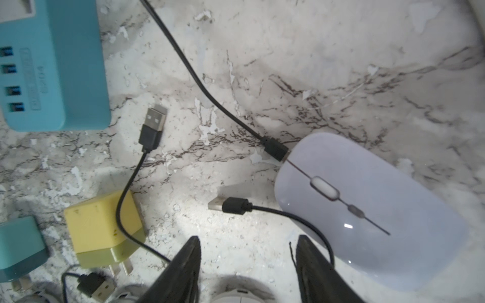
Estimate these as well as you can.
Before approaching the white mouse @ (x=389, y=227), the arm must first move 0.08 m right and 0.01 m up.
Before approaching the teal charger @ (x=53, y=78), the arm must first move 0.12 m left and 0.08 m up.
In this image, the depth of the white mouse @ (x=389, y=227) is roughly 0.09 m.
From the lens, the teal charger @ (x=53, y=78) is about 0.10 m away.
